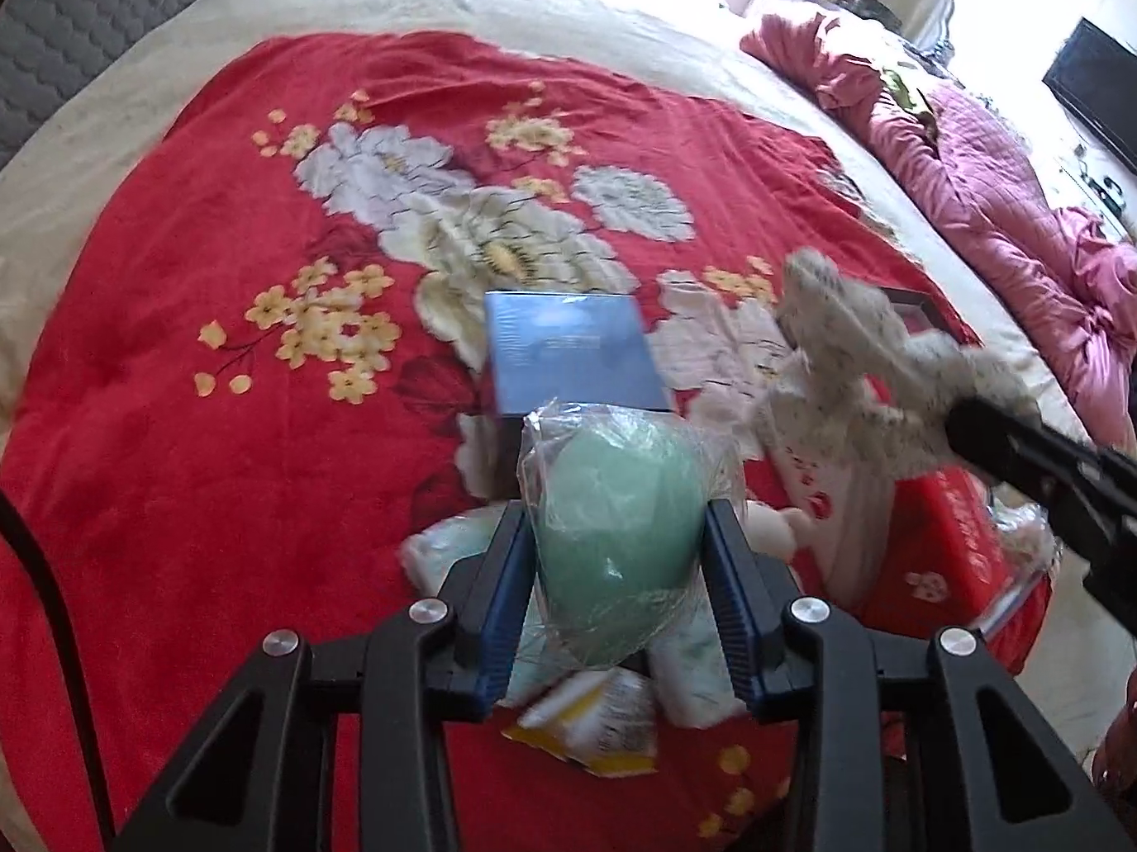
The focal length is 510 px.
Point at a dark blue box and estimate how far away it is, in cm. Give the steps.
Pixel: (568, 355)
Opposite edges: (485, 396), (660, 377)
Span in the image = sqrt((660 - 485)^2 + (396 - 377)^2) = 176 px
Actual span: about 7.7 cm
Depth = focal length * actual span / span in the image = 510 * 7.7 / 176 = 22.3 cm
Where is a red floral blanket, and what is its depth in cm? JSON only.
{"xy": [213, 466], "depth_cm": 17.2}
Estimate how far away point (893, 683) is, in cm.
6.1
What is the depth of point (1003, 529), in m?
0.313
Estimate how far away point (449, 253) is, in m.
0.310
